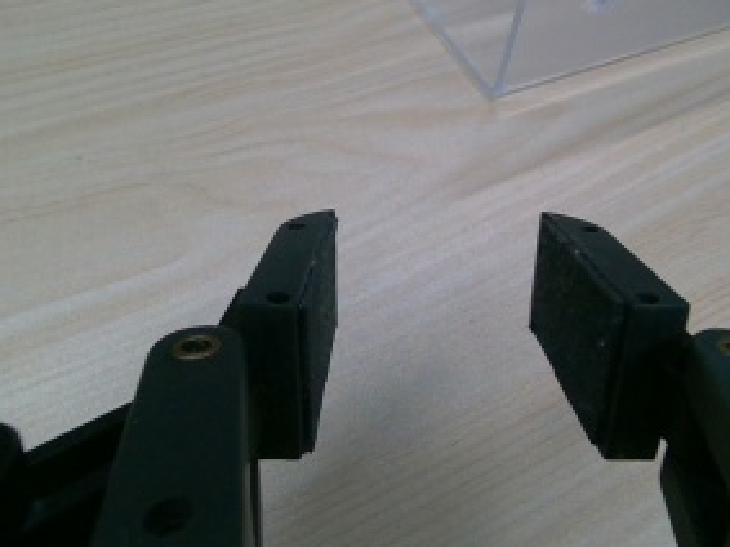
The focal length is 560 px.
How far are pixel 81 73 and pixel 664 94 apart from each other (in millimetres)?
199

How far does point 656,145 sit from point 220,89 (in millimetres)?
145

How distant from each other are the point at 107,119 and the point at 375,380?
11.6 cm

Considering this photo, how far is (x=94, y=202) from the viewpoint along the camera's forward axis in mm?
159

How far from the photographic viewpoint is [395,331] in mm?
143

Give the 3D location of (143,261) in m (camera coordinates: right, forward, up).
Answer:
(-0.058, 0.150, 0.003)

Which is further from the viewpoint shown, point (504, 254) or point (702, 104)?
point (702, 104)

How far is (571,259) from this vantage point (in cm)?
8.9

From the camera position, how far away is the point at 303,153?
0.171 meters

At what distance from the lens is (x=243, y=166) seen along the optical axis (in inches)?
6.61

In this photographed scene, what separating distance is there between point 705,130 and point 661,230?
0.051m

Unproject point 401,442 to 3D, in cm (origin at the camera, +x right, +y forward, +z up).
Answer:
(0.8, 12.9, -3.9)

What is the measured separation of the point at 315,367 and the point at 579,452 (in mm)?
76

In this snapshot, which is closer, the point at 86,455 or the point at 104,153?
the point at 86,455

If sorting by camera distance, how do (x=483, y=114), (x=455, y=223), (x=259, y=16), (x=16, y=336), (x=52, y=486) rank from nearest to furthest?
(x=52, y=486) → (x=16, y=336) → (x=455, y=223) → (x=483, y=114) → (x=259, y=16)

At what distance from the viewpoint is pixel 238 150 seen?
17.1 centimetres

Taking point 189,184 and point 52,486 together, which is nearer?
point 52,486

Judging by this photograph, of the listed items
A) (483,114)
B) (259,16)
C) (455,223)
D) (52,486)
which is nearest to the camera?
(52,486)

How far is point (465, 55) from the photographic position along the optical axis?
19.6 centimetres

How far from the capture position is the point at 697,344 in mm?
70

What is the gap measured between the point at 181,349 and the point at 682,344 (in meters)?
0.068

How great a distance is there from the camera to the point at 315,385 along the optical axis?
0.087 metres

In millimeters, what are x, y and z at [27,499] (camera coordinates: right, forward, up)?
(-37, 64, -25)
